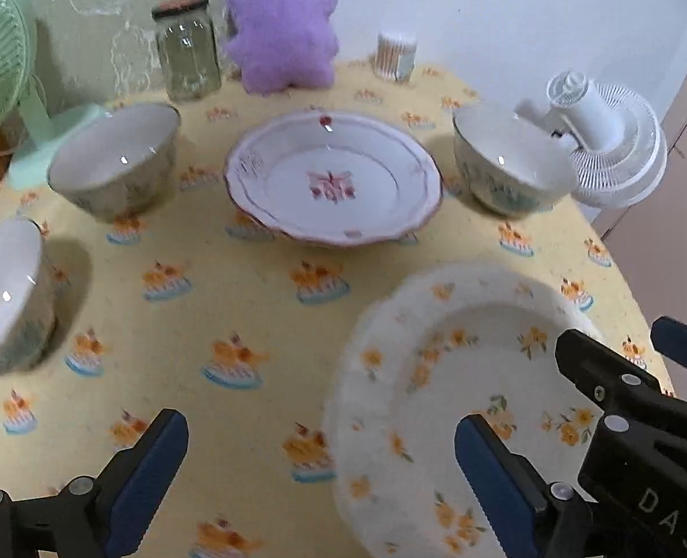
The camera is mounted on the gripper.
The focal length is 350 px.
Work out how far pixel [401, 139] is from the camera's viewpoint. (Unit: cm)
Roughly 31.3 centimetres from the viewpoint.
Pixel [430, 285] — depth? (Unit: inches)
8.2 inches or so.
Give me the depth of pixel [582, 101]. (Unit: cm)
Estimated at 43.9 centimetres.
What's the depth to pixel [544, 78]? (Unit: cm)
59.0 centimetres from the camera.
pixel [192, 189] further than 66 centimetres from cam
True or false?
False
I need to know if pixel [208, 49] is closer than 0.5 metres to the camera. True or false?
True
